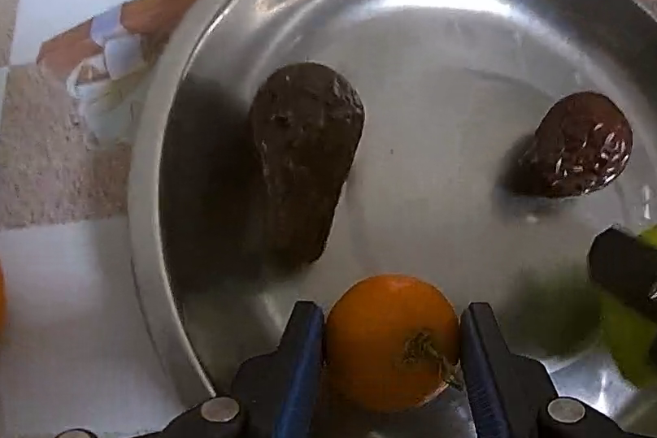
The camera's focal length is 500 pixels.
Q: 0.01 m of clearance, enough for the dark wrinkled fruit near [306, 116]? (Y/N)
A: N
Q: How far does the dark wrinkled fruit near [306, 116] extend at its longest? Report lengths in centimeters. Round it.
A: It's 5 cm long.
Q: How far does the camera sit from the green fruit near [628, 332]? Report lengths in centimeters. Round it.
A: That's 13 cm.
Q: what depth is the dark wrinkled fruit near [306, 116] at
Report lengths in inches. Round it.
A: The dark wrinkled fruit near [306, 116] sits about 5 in away.
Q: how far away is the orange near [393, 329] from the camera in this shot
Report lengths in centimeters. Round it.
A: Estimated at 11 cm.
